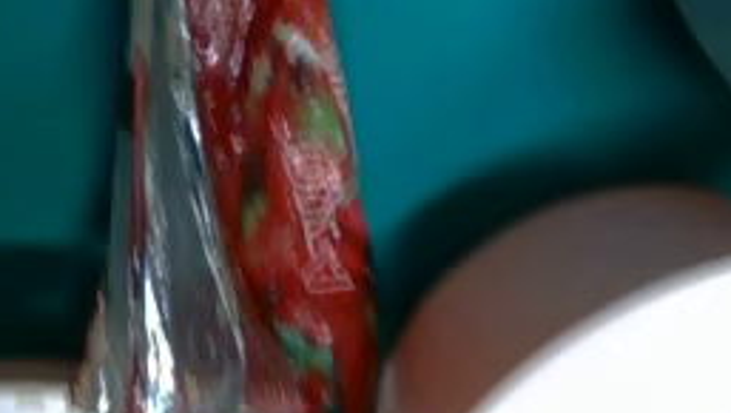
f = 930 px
Prompt: Which is the closer of the two, the red wrapper at (254, 58) or the point at (573, 263)?
Response: red wrapper at (254, 58)

Prompt: Please tell me the depth of the point at (507, 89) as seen from the camera. [centimeters] Roughly is fine. Number only.
Response: 18

Prompt: Quick one: depth of the point at (482, 377), in centimeters? Roughly is fine. Number only.
Response: 16

Prompt: i need the depth for the point at (675, 72)
[centimeters] Roughly is fine. Number only.
Response: 19

Prompt: does the point at (243, 46) sit further than 6 cm away from the lens
True or false?
Response: true

